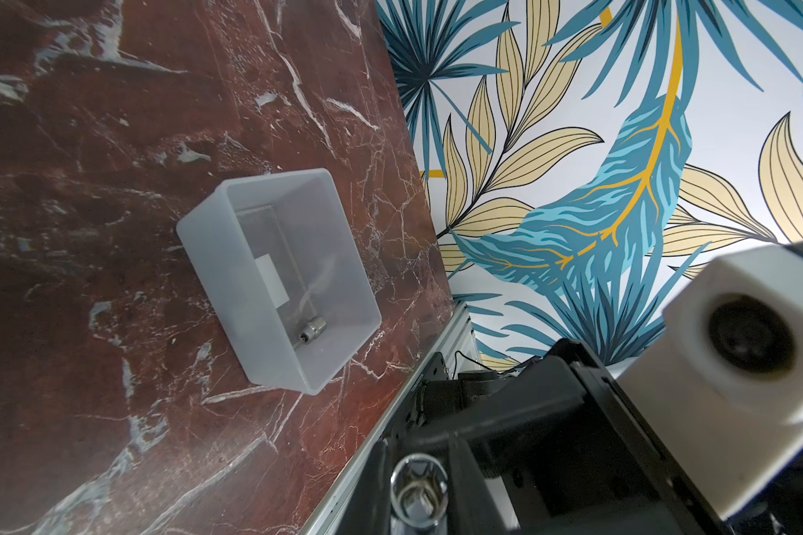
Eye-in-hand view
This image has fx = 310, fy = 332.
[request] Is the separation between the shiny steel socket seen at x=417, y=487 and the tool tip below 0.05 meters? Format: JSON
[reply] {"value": true}
